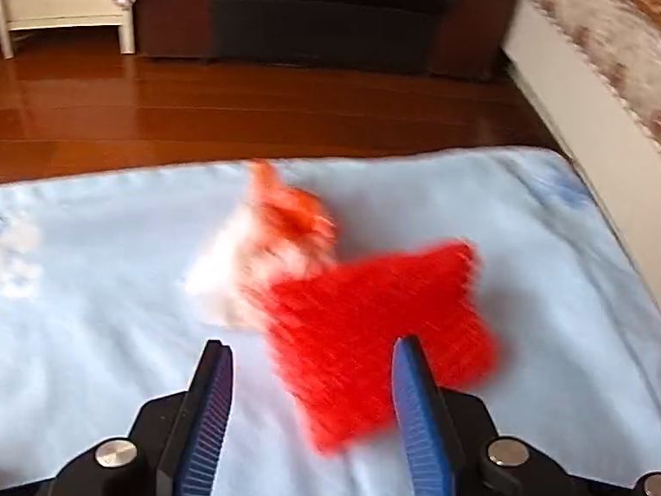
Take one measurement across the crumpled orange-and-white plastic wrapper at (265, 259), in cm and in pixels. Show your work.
Real size ≈ 6.4 cm
Opposite edges: (228, 325), (305, 191)
Size in pixels = √((305 − 228)² + (325 − 191)²) = 155 px
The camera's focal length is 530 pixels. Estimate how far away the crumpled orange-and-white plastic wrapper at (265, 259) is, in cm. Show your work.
Depth = focal length × real size / size in pixels = 530 × 6.4 / 155 = 21.9 cm
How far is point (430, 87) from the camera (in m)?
1.299
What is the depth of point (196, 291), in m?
0.209
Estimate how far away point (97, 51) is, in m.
1.306
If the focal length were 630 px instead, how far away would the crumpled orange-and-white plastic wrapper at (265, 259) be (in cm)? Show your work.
Depth = focal length × real size / size in pixels = 630 × 6.4 / 155 = 26.0 cm
